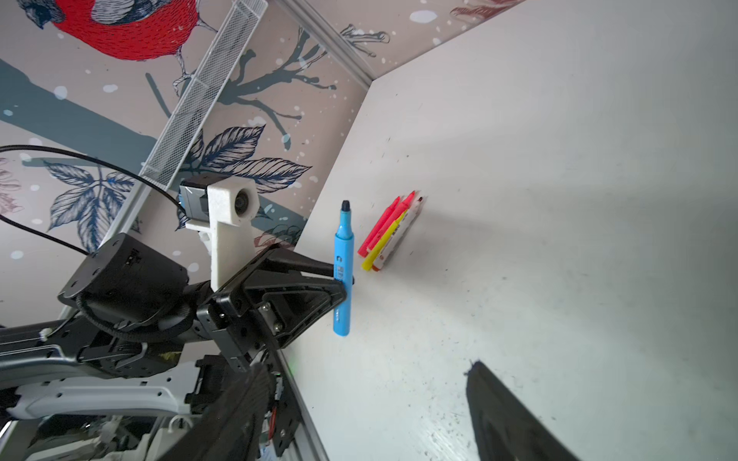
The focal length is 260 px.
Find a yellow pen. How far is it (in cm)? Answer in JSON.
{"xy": [373, 255], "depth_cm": 42.9}
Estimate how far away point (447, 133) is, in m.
0.426
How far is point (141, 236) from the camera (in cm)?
60.6
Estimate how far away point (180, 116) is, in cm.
56.0
